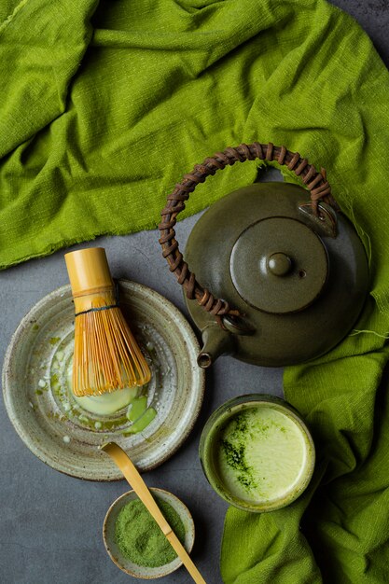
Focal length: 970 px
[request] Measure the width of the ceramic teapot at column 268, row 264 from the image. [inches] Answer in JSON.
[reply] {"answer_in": 5.0}
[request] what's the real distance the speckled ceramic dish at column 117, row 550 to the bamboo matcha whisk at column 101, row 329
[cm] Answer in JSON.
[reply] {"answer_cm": 18.1}
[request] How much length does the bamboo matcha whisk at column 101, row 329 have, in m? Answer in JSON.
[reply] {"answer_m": 0.110}
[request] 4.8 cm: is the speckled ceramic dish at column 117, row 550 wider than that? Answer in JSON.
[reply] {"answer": true}
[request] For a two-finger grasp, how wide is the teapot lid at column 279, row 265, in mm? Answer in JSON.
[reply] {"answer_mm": 67}
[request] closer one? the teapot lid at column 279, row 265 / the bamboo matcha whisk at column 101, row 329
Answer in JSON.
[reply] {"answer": "teapot lid"}
